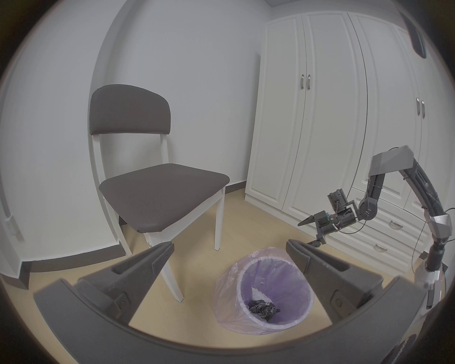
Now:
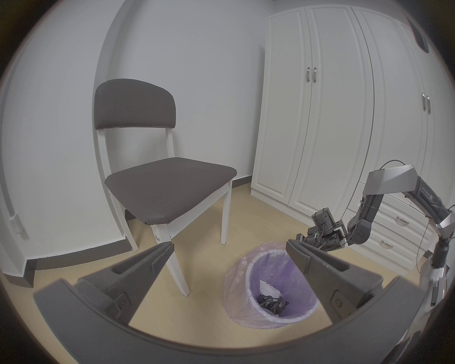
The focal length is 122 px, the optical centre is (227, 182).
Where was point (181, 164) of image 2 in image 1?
[175, 171]
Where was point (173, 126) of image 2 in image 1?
[168, 132]
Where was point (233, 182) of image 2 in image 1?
[227, 188]
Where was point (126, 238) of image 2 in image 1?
[119, 243]
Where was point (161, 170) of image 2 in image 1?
[155, 176]
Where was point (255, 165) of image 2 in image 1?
[249, 171]
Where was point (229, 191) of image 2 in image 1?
[222, 197]
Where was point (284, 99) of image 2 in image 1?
[278, 106]
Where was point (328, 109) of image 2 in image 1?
[321, 116]
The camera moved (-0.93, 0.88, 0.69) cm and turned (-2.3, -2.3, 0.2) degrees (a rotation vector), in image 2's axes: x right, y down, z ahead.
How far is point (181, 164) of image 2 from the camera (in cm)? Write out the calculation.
Same point in image 1: (175, 171)
Lens distortion: small
Without the rotation = (175, 171) rotated by (2.3, 2.3, -0.2) degrees = (180, 166)
Disparity in y = 166 − 164 = 2 px, too small to triangulate
Estimated depth ≈ 46.7 cm
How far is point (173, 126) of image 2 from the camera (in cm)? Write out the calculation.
Same point in image 1: (168, 132)
Lens distortion: too large to triangulate
Estimated depth ≈ 57.5 cm
